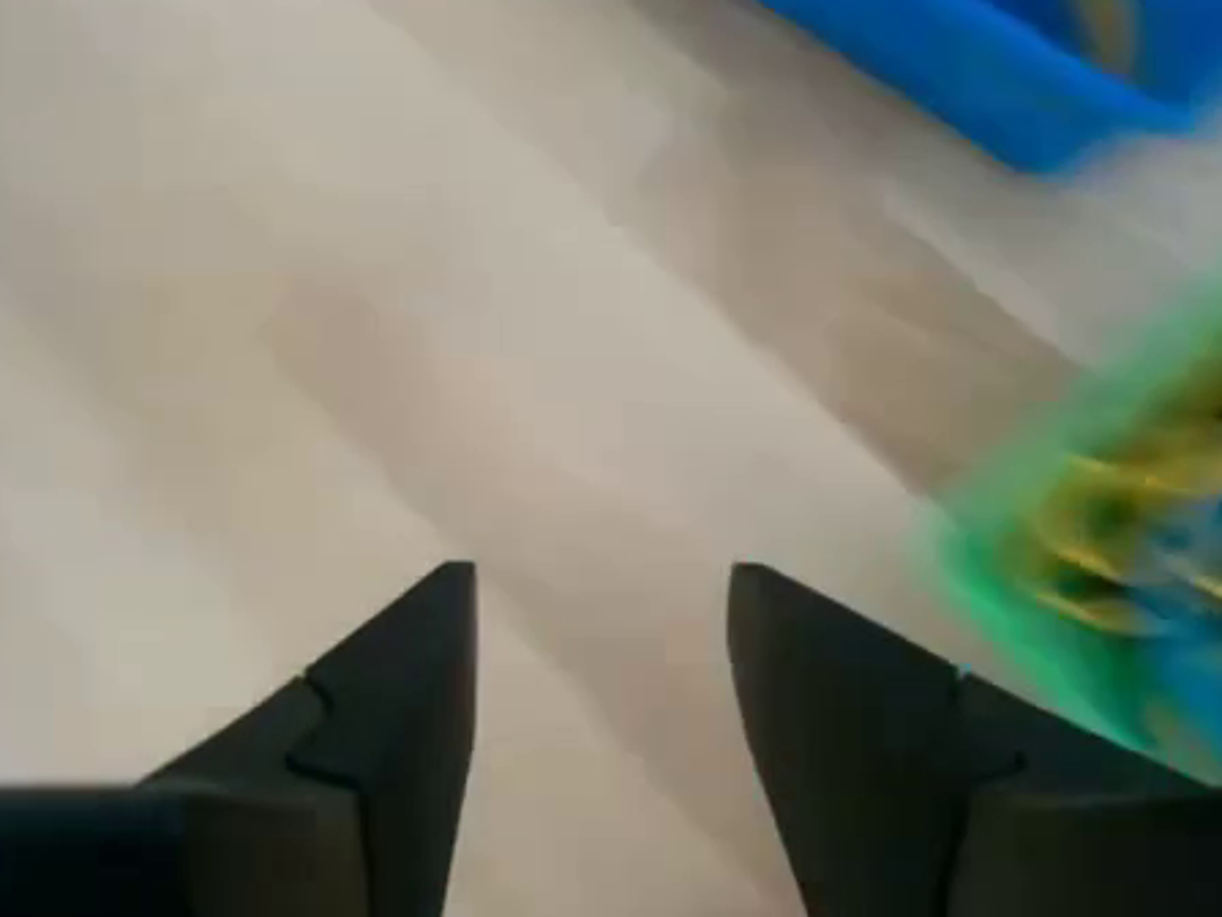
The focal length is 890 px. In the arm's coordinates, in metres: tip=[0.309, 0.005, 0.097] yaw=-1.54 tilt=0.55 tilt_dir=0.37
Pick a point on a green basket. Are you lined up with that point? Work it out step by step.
Green basket: pixel (1084, 661)
Spot straight below the gripper: (665, 597)
Error right in the picture ≈ 0.077 m
Error up in the picture ≈ -0.010 m
Picture right, in the arm's axes = (cos(yaw), sin(yaw)) = (cos(-1.54), sin(-1.54)) = (0.031, -1.000)
Picture up, in the arm's axes = (-sin(yaw), cos(yaw)) = (1.000, 0.031)
Move = error right * picture right + error up * picture up = 0.077 * (0.031, -1.000) + (-0.010) * (1.000, 0.031) = (-0.008, -0.077) m
New position = tip + move = (0.309, 0.005) + (-0.008, -0.077) = (0.301, -0.072) m
Distance to move = sqrt((-0.008)^2 + (-0.077)^2) = 0.077 m
Lined up (within 0.02 m)? 0.077 >= 0.02, so no
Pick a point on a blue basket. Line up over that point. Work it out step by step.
Blue basket: pixel (956, 36)
Spot straight below the gripper: (665, 597)
Error right in the picture ≈ 0.064 m
Error up in the picture ≈ 0.116 m
Picture right, in the arm's axes = (cos(yaw), sin(yaw)) = (cos(-1.54), sin(-1.54)) = (0.031, -1.000)
Picture up, in the arm's axes = (-sin(yaw), cos(yaw)) = (1.000, 0.031)
Move = error right * picture right + error up * picture up = 0.064 * (0.031, -1.000) + 0.116 * (1.000, 0.031) = (0.118, -0.060) m
New position = tip + move = (0.309, 0.005) + (0.118, -0.060) = (0.427, -0.055) m
Distance to move = sqrt(0.118^2 + (-0.060)^2) = 0.132 m
Already lined up (within 0.02 m)? 0.132 >= 0.02, so no
